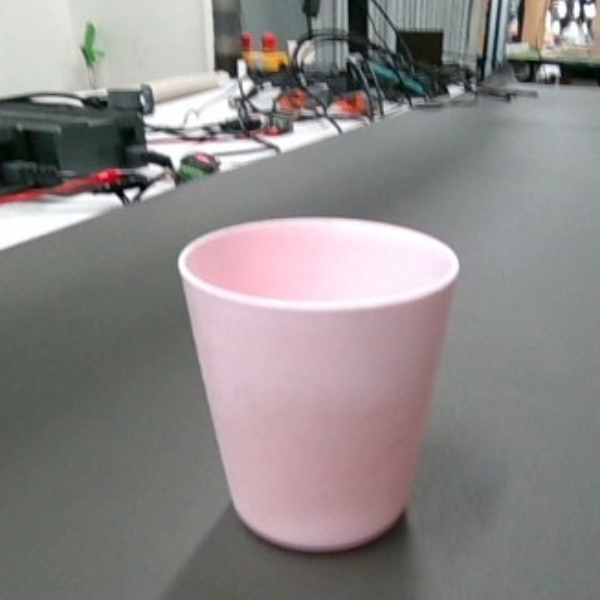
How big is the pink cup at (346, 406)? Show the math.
Real size ≈ 10.1 cm
Edge pixels: (309, 218), (373, 539)
Size in pixels = √((373 - 309)² + (539 - 218)²) = 327 px
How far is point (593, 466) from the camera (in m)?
0.26
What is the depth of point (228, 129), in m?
0.98
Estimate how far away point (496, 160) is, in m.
0.79
